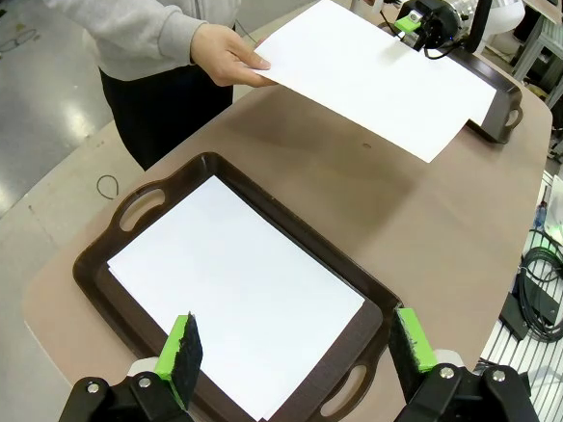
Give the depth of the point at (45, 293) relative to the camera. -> 0.426 m
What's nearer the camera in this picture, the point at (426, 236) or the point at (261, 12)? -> The point at (426, 236)
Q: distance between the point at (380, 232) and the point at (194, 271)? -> 0.285 m
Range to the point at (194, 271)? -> 0.464 m
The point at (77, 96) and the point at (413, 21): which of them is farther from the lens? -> The point at (77, 96)
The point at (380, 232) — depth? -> 0.528 m
